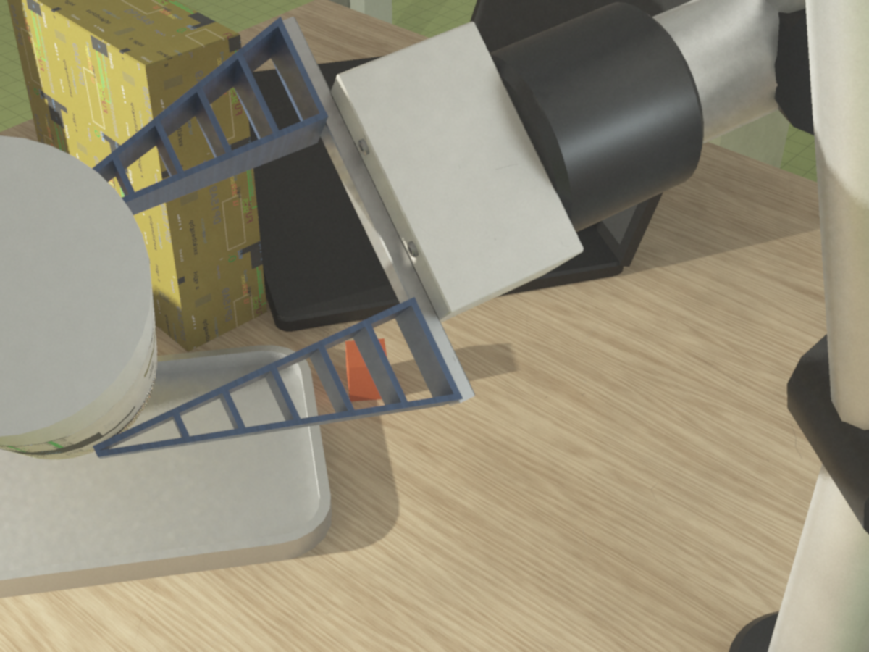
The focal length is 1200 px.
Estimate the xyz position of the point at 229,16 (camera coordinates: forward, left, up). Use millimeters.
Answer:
(2878, 491, 743)

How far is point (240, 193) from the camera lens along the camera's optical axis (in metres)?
0.724

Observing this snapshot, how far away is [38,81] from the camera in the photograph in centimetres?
74.9

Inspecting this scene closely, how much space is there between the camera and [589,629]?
0.588m

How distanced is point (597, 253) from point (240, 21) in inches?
87.18

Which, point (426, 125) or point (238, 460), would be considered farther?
point (238, 460)

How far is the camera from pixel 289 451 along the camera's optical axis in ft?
2.235

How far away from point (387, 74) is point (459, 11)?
8.684 feet

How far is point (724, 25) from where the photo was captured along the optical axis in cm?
38.5

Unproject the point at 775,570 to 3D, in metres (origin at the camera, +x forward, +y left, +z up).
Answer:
(0.619, -0.176, -0.126)

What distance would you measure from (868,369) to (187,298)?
44.9 cm

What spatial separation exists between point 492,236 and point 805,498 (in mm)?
375

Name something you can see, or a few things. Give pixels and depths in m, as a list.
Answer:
- bottle (69,306): 0.237 m

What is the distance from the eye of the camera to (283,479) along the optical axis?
0.663 metres

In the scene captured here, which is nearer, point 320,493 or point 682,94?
point 682,94

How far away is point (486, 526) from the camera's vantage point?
25.26 inches

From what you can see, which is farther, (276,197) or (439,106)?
(276,197)

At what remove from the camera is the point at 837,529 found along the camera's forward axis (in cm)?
45.0
